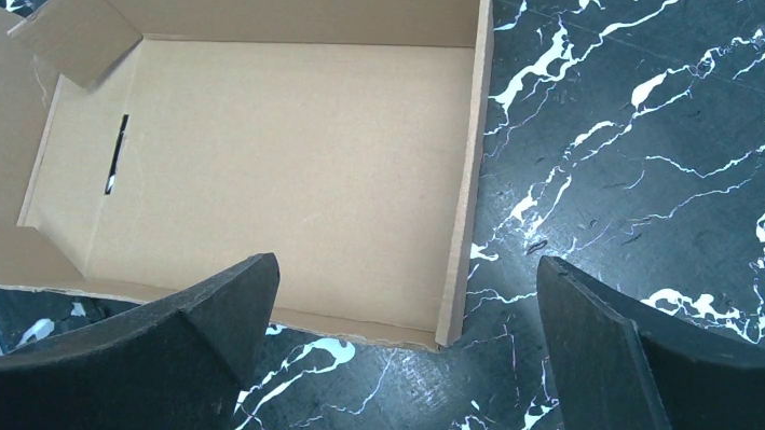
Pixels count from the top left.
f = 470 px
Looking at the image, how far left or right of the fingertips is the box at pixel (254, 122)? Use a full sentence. For the fingers to line up with the box, the hand should shift 10.8 centimeters left.
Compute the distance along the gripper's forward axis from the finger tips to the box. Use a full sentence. In the pointing direction, the distance still to close between the jaws and the box is 16.8 centimeters.
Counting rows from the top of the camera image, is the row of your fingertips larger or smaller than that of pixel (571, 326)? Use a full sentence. The row number is smaller for the fingertips.
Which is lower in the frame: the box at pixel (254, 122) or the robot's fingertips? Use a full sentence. In the frame, the robot's fingertips appear lower than the box at pixel (254, 122).
